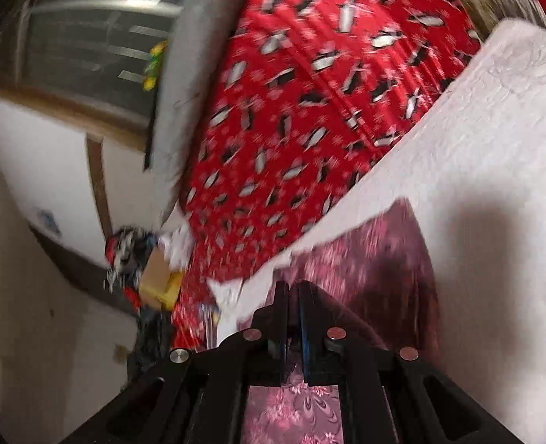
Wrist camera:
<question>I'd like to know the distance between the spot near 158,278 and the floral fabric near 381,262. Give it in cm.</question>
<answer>Approximately 110.7 centimeters.</answer>
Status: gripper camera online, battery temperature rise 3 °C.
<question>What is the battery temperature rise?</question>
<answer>The battery temperature rise is 3 °C.</answer>
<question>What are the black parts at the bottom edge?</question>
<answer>The gripper's fingers</answer>
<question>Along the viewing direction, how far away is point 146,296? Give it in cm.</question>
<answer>Approximately 104.6 centimeters.</answer>
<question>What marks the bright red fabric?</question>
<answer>It has a repeating pattern of small black and white shapes.</answer>
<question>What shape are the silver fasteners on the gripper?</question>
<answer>The silver fasteners on the gripper look round.</answer>
